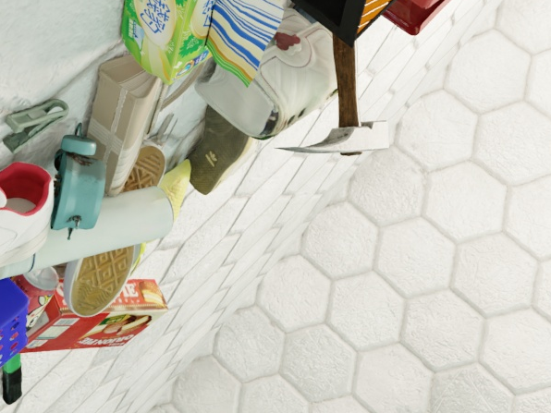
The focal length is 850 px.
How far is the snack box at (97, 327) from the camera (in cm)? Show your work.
Edge pixels: (27, 324), (161, 315)
Actual size parallel to the image plane ≈ 19.6 cm
Size in pixels = √((161 - 27)² + (324 - 315)²) = 134 px
Distance = focal length × actual size / size in pixels = 850 × 19.6 / 134 = 124.3 cm
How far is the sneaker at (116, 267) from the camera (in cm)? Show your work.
Edge pixels: (166, 160), (71, 312)
Actual size parallel to the image plane ≈ 23.1 cm
Size in pixels = √((166 - 71)² + (312 - 160)²) = 179 px
Distance = focal length × actual size / size in pixels = 850 × 23.1 / 179 = 109.7 cm
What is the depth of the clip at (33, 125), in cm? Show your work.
Edge pixels: (3, 143), (62, 100)
Actual size parallel to the image plane ≈ 7.2 cm
Size in pixels = √((62 - 3)² + (143 - 100)²) = 73 px
Distance = focal length × actual size / size in pixels = 850 × 7.2 / 73 = 83.8 cm
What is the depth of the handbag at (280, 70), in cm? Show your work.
Edge pixels: (216, 112), (329, 31)
Actual size parallel to the image plane ≈ 18.7 cm
Size in pixels = √((329 - 216)² + (112 - 31)²) = 139 px
Distance = focal length × actual size / size in pixels = 850 × 18.7 / 139 = 114.4 cm
